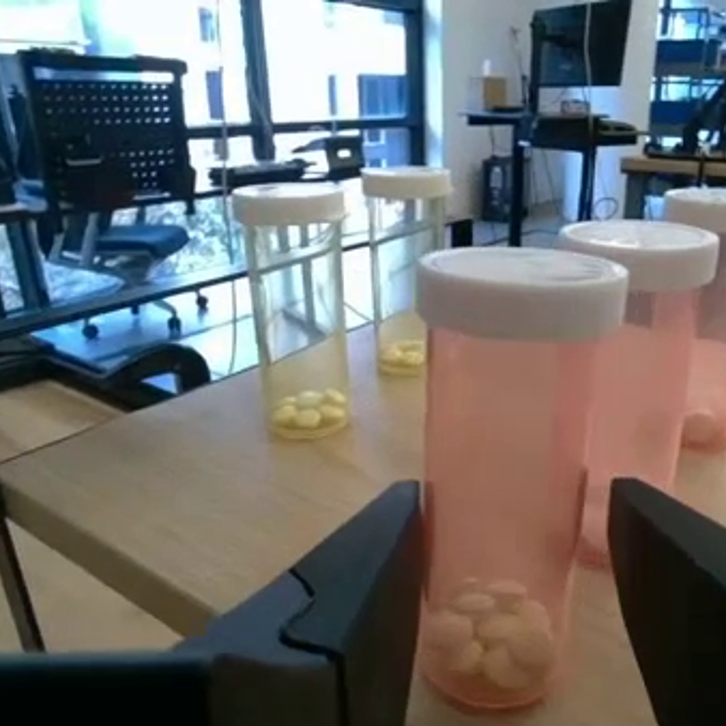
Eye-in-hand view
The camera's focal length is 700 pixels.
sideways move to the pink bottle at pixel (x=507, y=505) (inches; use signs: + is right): -0.2
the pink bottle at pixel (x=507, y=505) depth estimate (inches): 3.5
